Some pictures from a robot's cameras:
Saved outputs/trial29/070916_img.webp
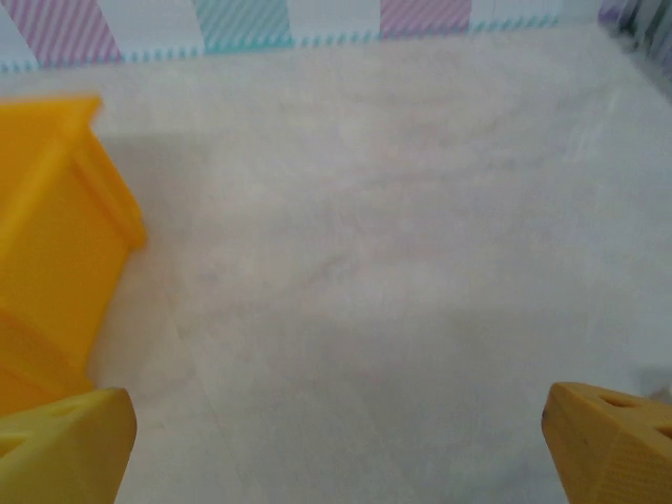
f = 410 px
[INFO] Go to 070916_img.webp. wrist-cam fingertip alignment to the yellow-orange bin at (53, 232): 12 centimeters left; 1 centimeter up
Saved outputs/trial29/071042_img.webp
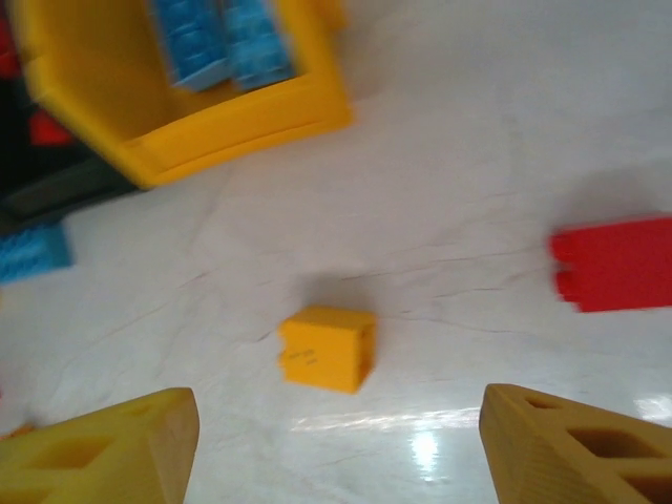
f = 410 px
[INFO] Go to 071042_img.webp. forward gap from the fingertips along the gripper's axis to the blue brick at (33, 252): 18 centimeters
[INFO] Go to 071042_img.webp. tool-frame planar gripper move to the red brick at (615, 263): 10 centimeters right; 0 centimeters up
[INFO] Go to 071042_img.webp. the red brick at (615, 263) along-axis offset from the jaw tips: 7 centimeters
